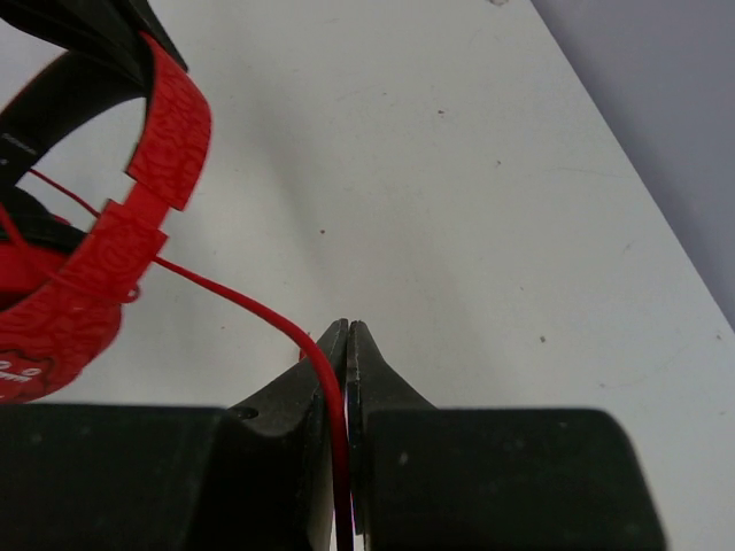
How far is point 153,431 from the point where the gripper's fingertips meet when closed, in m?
0.117

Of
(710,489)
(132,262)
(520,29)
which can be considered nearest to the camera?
(132,262)

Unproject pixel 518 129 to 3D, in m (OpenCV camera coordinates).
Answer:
(0.181, -0.184, 0.537)

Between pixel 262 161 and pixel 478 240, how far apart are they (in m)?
0.245

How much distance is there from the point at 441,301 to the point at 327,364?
1.176 ft

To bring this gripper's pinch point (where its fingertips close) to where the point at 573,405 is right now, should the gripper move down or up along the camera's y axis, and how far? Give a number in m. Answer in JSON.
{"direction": "down", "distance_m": 0.103}

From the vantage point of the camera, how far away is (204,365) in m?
0.400

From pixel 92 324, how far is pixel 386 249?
0.312 meters

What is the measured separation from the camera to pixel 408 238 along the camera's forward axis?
469 mm

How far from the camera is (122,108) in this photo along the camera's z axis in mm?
476

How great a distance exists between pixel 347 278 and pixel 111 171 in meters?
0.262

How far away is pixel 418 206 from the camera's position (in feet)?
1.587

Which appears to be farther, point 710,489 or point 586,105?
point 586,105

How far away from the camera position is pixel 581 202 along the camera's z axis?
1.683 ft

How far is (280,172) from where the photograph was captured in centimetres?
47.5

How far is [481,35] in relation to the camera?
0.581 meters

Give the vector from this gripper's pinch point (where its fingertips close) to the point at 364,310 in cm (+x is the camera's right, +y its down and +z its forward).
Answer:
(0.3, 1.1, 28.7)

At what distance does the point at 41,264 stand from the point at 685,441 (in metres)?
0.536

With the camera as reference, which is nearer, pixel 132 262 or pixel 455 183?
pixel 132 262

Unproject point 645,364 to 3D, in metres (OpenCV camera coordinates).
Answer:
(0.285, 0.084, 0.457)

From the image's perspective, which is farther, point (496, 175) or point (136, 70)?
point (496, 175)

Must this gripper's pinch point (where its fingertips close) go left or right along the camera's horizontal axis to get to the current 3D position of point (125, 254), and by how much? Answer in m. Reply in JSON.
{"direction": "left", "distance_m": 0.091}

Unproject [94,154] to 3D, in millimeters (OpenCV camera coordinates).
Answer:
(-279, -131, 454)

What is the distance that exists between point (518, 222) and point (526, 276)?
0.063 metres

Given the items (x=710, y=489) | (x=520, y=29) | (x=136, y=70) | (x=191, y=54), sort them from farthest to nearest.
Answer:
(x=520, y=29) → (x=191, y=54) → (x=710, y=489) → (x=136, y=70)

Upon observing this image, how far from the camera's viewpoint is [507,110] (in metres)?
0.544

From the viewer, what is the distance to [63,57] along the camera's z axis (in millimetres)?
241
